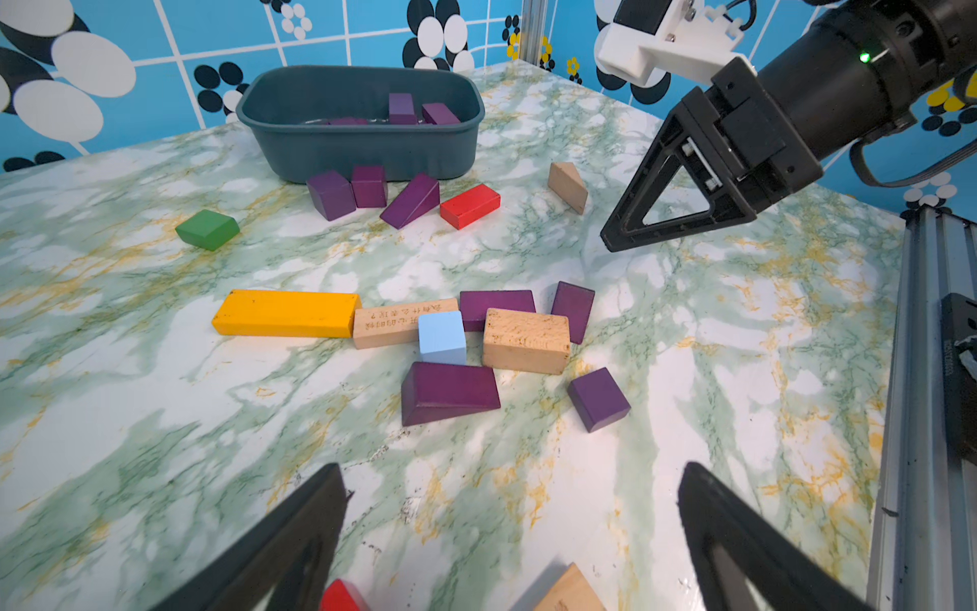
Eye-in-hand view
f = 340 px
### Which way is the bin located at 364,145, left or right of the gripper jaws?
Left.

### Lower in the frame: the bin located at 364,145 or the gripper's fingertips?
The gripper's fingertips.

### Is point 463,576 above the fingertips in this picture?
No.

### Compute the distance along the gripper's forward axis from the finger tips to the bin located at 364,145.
~304 mm.

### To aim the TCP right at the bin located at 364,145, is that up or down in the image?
Up.

